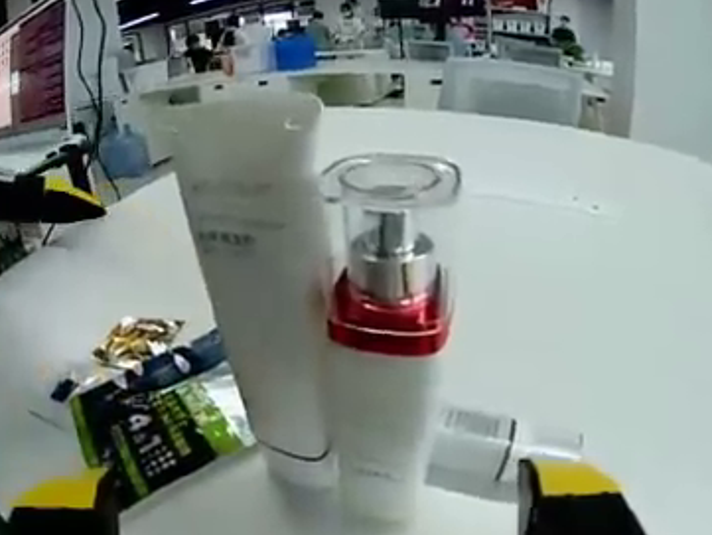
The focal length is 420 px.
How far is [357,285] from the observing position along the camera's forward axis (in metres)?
0.121

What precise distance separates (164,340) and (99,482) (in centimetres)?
23.8

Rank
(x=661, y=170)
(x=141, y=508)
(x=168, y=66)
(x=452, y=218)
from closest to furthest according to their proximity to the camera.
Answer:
(x=141, y=508) < (x=452, y=218) < (x=661, y=170) < (x=168, y=66)

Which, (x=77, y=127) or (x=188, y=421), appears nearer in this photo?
(x=188, y=421)

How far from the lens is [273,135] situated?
11.2 cm

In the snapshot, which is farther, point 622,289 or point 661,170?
point 661,170

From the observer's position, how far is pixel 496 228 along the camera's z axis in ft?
1.465

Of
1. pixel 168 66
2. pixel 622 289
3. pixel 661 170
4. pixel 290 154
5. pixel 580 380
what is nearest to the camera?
pixel 290 154

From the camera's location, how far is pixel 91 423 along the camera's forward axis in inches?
8.82

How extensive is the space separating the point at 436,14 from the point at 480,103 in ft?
11.172

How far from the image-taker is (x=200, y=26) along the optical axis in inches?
181.73

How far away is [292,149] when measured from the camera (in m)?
0.112

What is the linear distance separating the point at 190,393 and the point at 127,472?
0.230ft

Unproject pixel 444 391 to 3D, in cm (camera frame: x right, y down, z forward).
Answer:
(5.7, 7.8, 25.2)

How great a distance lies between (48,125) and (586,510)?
69.6cm

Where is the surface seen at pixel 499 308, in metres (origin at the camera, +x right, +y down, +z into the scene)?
(0.117, 0.032, 0.322)

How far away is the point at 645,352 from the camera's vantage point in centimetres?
26.4

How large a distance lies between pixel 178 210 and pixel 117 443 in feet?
1.282

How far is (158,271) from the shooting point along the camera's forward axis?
1.304 feet

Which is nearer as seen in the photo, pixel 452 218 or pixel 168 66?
pixel 452 218

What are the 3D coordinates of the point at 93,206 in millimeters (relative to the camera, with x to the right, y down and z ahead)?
(-170, -42, 231)

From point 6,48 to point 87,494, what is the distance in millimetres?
800

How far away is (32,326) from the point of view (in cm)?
31.9
